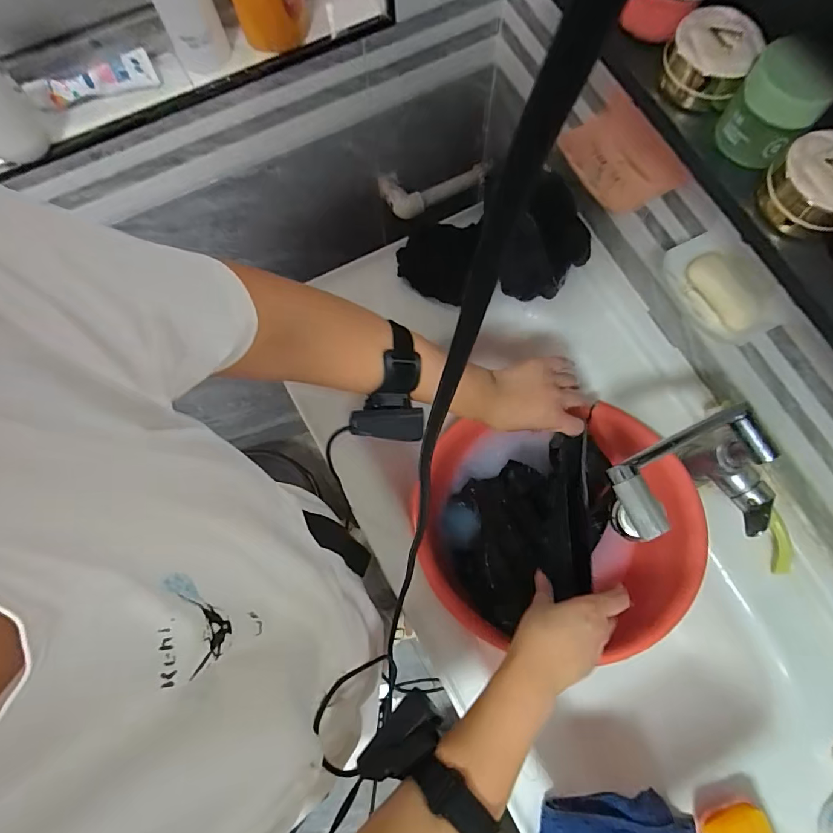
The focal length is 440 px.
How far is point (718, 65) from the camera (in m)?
0.35
